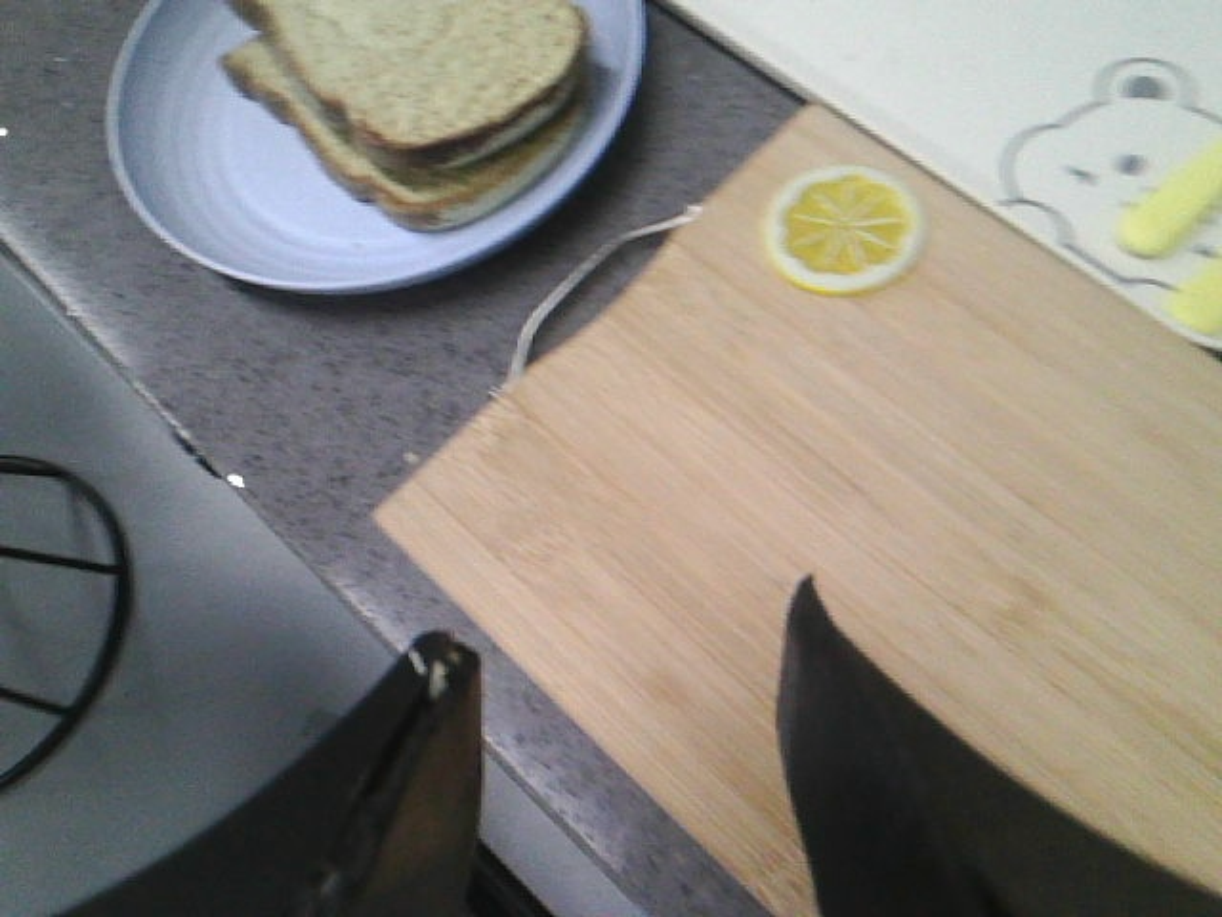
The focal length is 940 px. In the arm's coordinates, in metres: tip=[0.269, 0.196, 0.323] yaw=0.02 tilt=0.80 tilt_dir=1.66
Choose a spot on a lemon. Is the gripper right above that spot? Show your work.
Lemon: pixel (842, 228)
Spot straight below the gripper: (678, 808)
Offset right in the picture: about 0.073 m
Offset up in the picture: about 0.200 m
Picture right, in the arm's axes = (cos(yaw), sin(yaw)) = (cos(0.02), sin(0.02)) = (1.000, 0.020)
Picture up, in the arm's axes = (-sin(yaw), cos(yaw)) = (-0.020, 1.000)
Move = offset right * picture right + offset up * picture up = 0.073 * (1.000, 0.020) + 0.200 * (-0.020, 1.000) = (0.069, 0.201) m
New position = tip + move = (0.269, 0.196) + (0.069, 0.201) = (0.338, 0.397) m
Distance to move = sqrt(0.069^2 + 0.201^2) = 0.213 m
Lined up (within 0.02 m)? 0.213 >= 0.02, so no
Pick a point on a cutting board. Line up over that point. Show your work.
Cutting board: pixel (974, 444)
Spot straight below the gripper: (678, 808)
Offset right in the picture: about 0.107 m
Offset up in the picture: about 0.113 m
Picture right, in the arm's axes = (cos(yaw), sin(yaw)) = (cos(0.02), sin(0.02)) = (1.000, 0.020)
Picture up, in the arm's axes = (-sin(yaw), cos(yaw)) = (-0.020, 1.000)
Move = offset right * picture right + offset up * picture up = 0.107 * (1.000, 0.020) + 0.113 * (-0.020, 1.000) = (0.105, 0.115) m
New position = tip + move = (0.269, 0.196) + (0.105, 0.115) = (0.374, 0.311) m
Distance to move = sqrt(0.105^2 + 0.115^2) = 0.156 m
Already lined up (within 0.02 m)? 0.156 >= 0.02, so no
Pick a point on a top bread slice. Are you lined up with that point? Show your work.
Top bread slice: pixel (426, 81)
Spot straight below the gripper: (678, 808)
Offset right in the picture: about -0.080 m
Offset up in the picture: about 0.254 m
Picture right, in the arm's axes = (cos(yaw), sin(yaw)) = (cos(0.02), sin(0.02)) = (1.000, 0.020)
Picture up, in the arm's axes = (-sin(yaw), cos(yaw)) = (-0.020, 1.000)
Move = offset right * picture right + offset up * picture up = -0.080 * (1.000, 0.020) + 0.254 * (-0.020, 1.000) = (-0.085, 0.252) m
New position = tip + move = (0.269, 0.196) + (-0.085, 0.252) = (0.184, 0.448) m
Distance to move = sqrt((-0.085)^2 + 0.252^2) = 0.266 m
Lined up (within 0.02 m)? 0.266 >= 0.02, so no
